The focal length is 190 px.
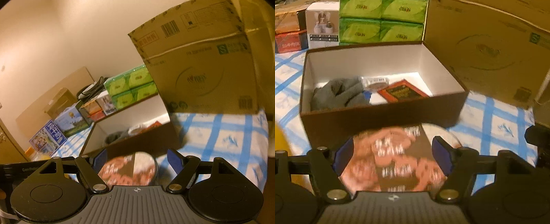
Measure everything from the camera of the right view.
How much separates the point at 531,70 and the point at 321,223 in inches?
23.51

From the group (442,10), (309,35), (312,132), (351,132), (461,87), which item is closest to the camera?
(312,132)

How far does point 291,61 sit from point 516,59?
74.5 centimetres

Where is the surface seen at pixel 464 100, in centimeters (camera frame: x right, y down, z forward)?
(11.7, -2.4, 41.8)

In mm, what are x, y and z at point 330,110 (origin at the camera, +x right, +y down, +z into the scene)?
(-135, -1, 295)

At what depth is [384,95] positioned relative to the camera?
515mm

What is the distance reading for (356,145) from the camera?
0.973 feet

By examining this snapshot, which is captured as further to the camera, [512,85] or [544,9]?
[512,85]

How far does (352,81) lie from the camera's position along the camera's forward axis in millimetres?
528

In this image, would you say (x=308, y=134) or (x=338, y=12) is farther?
(x=338, y=12)

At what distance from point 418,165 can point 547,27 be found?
0.473 meters

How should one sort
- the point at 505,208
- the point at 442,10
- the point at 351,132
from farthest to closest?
the point at 442,10
the point at 351,132
the point at 505,208

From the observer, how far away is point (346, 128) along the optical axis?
0.330 meters

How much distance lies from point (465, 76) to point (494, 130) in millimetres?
194

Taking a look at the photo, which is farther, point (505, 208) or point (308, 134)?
point (308, 134)

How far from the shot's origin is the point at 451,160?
0.105 metres

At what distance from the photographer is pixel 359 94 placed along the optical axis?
481 mm

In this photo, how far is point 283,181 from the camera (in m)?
0.060

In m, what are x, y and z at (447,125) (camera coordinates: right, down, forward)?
(0.086, 0.032, 0.462)

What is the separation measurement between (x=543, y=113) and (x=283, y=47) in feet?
4.817

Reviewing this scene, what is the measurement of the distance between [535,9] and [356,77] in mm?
545

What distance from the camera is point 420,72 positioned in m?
0.611

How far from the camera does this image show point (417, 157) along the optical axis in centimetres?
30.3
